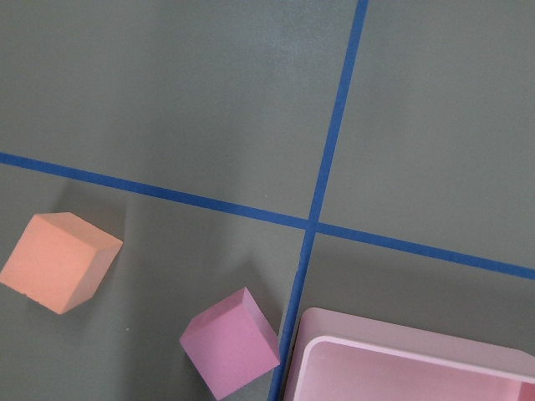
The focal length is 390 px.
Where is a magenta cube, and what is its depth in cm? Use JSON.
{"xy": [229, 342], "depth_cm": 31.3}
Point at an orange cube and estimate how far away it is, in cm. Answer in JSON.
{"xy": [62, 256], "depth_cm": 31.2}
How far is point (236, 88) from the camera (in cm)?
36.6
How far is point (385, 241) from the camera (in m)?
0.371
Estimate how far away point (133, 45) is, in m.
0.365
